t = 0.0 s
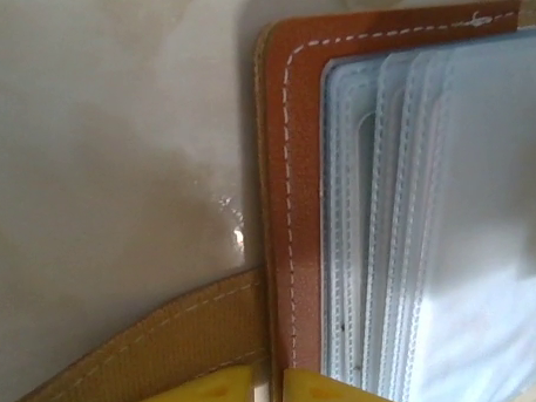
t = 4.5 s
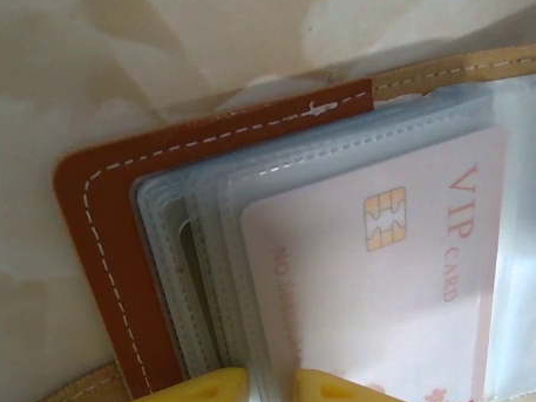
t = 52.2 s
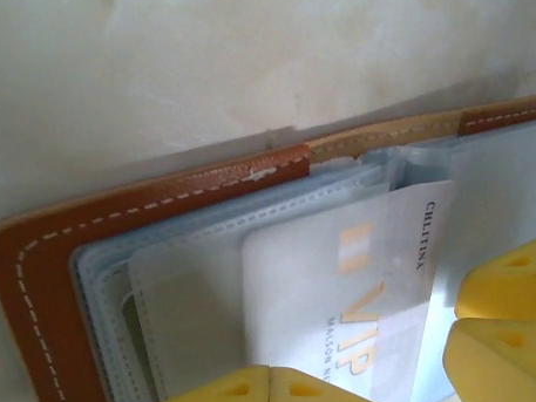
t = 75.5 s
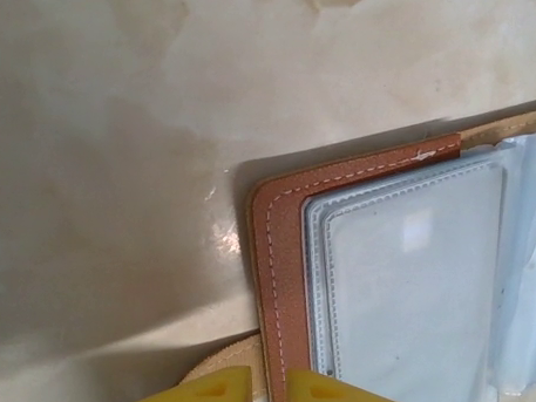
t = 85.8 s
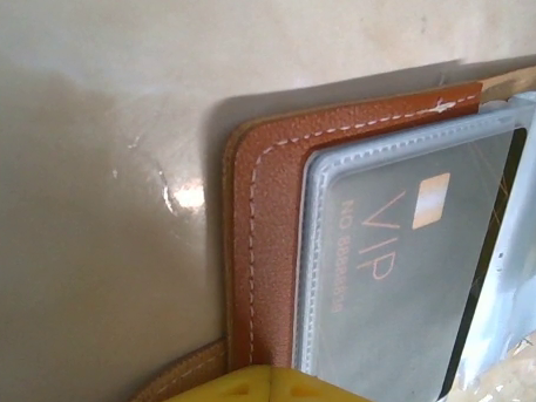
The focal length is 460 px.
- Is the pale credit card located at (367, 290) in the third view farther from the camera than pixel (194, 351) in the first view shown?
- yes
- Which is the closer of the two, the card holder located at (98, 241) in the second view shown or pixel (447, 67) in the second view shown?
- the card holder located at (98, 241) in the second view shown
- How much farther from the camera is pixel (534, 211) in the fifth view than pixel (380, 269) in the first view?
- 4.3 centimeters
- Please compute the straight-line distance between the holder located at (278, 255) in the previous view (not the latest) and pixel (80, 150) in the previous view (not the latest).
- 4.7 centimeters
